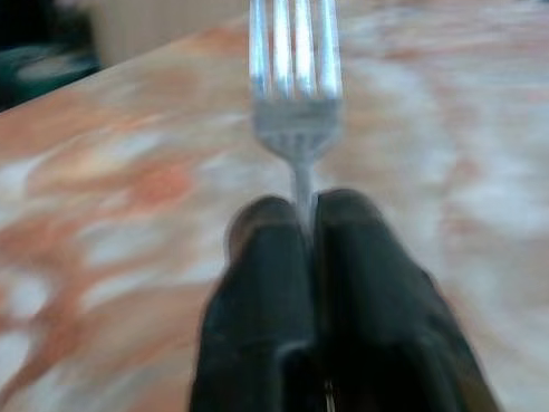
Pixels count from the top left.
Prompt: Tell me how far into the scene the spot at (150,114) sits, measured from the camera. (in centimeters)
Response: 35.3 cm

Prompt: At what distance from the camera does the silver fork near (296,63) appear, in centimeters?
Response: 12.4 cm

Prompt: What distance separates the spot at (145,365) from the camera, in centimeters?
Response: 17.7 cm

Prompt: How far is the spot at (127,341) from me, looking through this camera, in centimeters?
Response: 18.6 cm

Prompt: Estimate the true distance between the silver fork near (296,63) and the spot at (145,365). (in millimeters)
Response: 130 mm

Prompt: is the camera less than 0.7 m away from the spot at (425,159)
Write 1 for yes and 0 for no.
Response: 1

